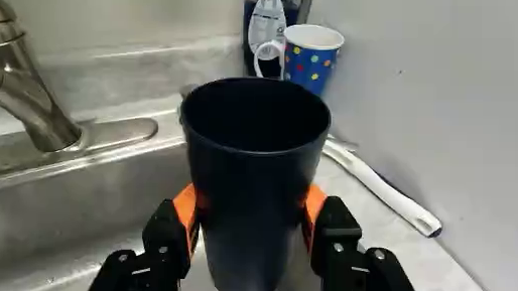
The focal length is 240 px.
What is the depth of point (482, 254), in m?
0.251
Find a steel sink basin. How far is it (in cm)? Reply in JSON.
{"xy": [35, 239], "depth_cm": 34.7}
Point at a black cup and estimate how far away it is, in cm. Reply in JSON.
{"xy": [255, 131], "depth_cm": 17.9}
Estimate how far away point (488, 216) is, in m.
0.239
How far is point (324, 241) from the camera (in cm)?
12.6
